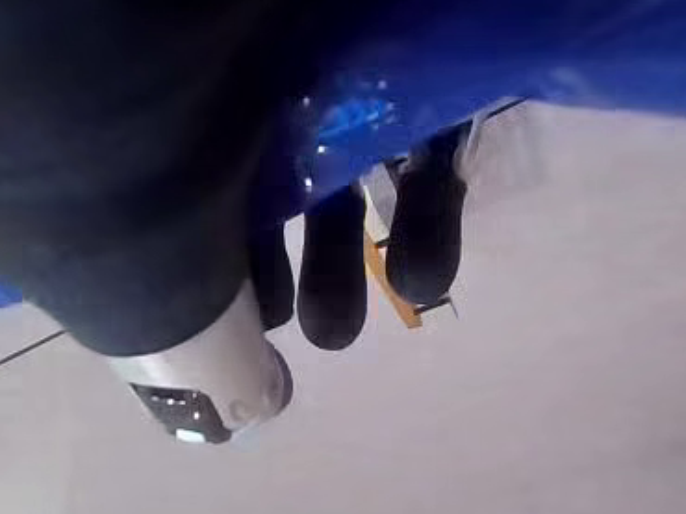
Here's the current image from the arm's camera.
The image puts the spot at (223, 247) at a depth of 3 inches.
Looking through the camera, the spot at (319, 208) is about 5 inches away.
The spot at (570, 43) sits 3 inches from the camera.
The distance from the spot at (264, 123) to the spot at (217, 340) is 2 inches.
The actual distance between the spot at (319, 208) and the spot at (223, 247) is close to 2 inches.
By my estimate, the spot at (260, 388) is 5 inches from the camera.
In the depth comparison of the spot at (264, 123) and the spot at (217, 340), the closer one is the spot at (264, 123).
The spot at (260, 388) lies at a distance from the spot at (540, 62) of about 3 inches.
